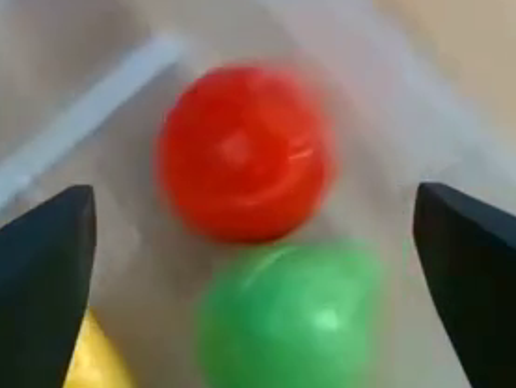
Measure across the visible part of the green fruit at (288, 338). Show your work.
Physical size ≈ 4.7 cm
Edges: (198, 338), (377, 338)
Apparent size = 377 − 198 = 179 px
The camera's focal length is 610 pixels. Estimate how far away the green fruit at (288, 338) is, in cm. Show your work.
Distance = focal length × physical size ÷ apparent size = 610 × 4.7 ÷ 179 = 16.0 cm
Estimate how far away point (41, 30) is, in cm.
21.7
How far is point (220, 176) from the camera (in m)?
0.17
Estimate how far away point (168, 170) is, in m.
0.17
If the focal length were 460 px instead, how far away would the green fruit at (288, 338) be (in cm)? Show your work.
Distance = focal length × physical size ÷ apparent size = 460 × 4.7 ÷ 179 = 12.1 cm
